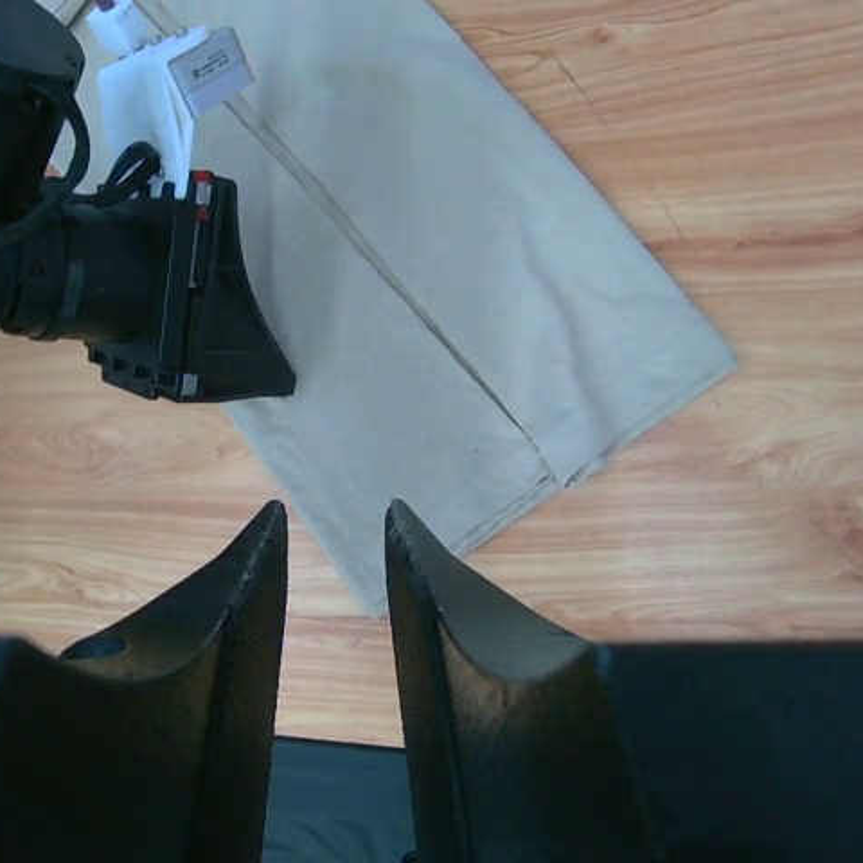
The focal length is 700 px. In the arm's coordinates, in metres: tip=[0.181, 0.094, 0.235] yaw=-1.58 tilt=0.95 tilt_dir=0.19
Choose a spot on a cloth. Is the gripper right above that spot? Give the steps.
Cloth: at (475, 322)
Going straight down, the gripper lands at: (456, 491)
Offset right in the image ≈ 0.011 m
Offset up in the image ≈ 0.088 m
Image right, in the arm's axes = (cos(yaw), sin(yaw)) = (cos(-1.58), sin(-1.58)) = (-0.009, -1.000)
Image up, in the arm's axes = (-sin(yaw), cos(yaw)) = (1.000, -0.009)
Move = offset right * image right + offset up * image up = 0.011 * (-0.009, -1.000) + 0.088 * (1.000, -0.009) = (0.088, -0.012) m
Goal = tip + move = (0.181, 0.094) + (0.088, -0.012) = (0.269, 0.082) m
Distance to move = sqrt(0.088^2 + (-0.012)^2) = 0.089 m
Lined up (within 0.02 m)? 0.089 >= 0.02, so no
